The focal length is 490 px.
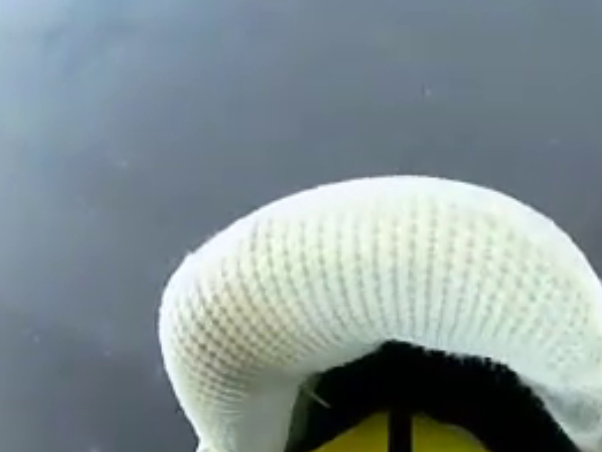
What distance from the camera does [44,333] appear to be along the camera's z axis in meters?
0.186

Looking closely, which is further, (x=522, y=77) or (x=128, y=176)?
(x=128, y=176)

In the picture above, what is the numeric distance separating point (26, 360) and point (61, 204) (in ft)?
0.253

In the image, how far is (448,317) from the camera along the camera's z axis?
62 millimetres

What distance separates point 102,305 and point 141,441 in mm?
57

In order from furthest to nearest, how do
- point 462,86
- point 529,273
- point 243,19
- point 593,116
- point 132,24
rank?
point 132,24
point 243,19
point 462,86
point 593,116
point 529,273

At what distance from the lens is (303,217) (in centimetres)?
6.5

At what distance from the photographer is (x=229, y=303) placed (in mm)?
69

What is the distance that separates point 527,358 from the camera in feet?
0.206

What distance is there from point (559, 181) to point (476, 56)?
0.077m

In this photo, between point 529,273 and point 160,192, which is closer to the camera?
point 529,273

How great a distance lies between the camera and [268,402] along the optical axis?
81mm

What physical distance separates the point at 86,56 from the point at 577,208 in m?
0.294

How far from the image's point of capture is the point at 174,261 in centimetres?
18.6

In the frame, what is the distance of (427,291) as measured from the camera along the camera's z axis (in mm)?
61

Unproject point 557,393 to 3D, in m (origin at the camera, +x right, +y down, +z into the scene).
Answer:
(0.039, 0.027, 0.065)

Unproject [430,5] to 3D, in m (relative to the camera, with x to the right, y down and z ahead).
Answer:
(0.063, -0.116, 0.230)
